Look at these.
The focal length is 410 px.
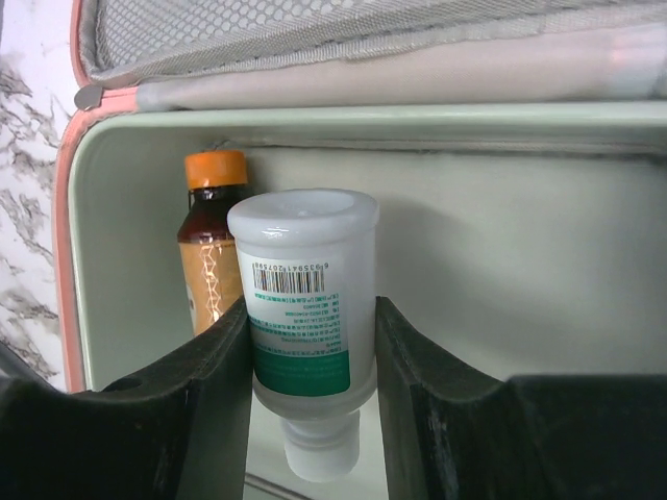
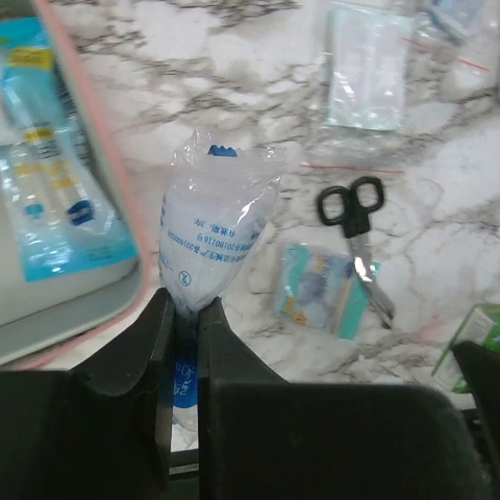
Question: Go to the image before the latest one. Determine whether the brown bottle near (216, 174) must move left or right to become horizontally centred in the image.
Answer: right

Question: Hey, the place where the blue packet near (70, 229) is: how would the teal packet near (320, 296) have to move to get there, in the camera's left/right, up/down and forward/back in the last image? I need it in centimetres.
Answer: left by 20, up by 5, back by 6

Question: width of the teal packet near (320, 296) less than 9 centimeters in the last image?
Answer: Yes.

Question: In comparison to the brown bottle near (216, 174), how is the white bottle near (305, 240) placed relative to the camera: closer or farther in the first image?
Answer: closer

